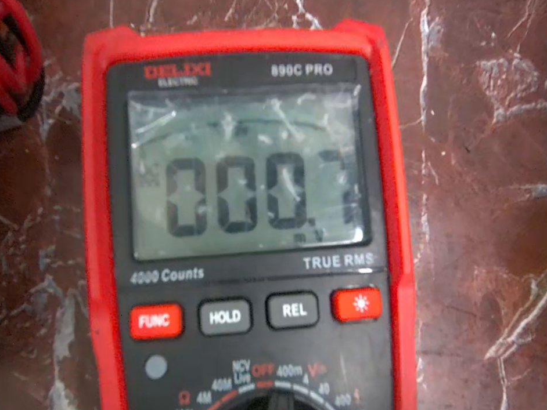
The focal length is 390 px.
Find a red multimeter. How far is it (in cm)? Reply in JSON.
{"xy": [251, 249], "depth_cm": 8.9}
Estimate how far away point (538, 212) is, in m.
0.15
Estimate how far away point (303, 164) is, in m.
0.09
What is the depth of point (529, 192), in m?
0.15
